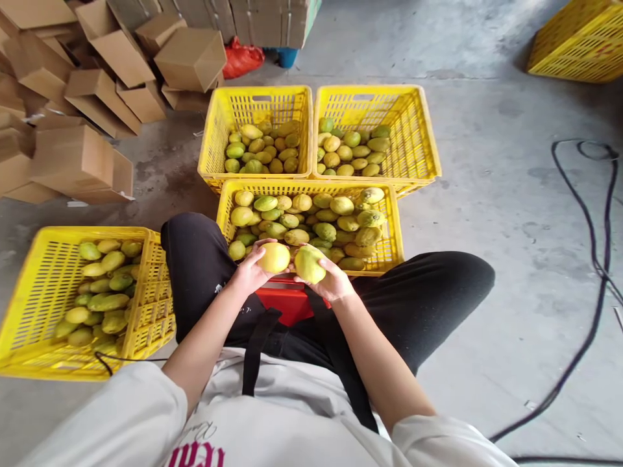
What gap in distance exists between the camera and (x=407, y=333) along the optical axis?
1.187ft

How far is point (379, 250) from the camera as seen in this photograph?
0.66m

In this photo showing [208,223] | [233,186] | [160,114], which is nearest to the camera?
[208,223]

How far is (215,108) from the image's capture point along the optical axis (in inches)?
25.32

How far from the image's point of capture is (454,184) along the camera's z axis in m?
1.00

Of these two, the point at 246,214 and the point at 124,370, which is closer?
the point at 124,370

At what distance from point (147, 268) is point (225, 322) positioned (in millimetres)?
372

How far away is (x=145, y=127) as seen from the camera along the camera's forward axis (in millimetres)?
828

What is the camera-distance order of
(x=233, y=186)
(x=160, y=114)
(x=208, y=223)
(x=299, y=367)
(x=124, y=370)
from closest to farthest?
(x=124, y=370) < (x=299, y=367) < (x=208, y=223) < (x=233, y=186) < (x=160, y=114)

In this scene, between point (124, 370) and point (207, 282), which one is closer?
point (124, 370)

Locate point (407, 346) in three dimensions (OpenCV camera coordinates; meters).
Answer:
(0.139, 0.230, 0.359)

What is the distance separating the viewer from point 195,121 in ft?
2.96

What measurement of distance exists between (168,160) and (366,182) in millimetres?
861

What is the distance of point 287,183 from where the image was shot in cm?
61.5

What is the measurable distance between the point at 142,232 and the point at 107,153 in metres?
0.50

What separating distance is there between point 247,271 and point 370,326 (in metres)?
0.23

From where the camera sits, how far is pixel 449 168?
102.6 centimetres

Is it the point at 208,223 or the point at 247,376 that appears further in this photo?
the point at 208,223

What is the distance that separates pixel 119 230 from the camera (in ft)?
1.58

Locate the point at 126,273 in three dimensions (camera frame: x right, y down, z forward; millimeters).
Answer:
(-628, 183, 555)

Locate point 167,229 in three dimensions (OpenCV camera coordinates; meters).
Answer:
(-0.280, -0.011, 0.340)

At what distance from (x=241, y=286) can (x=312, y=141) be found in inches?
23.31

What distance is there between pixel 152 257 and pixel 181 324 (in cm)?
32.2
